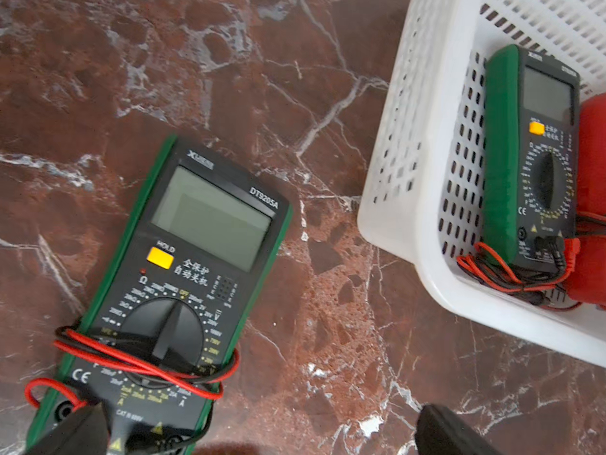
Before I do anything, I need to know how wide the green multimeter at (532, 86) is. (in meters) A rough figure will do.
0.08 meters
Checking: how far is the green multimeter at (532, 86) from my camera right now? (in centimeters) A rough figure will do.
27 centimeters
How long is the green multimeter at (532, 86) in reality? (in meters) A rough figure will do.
0.17 meters
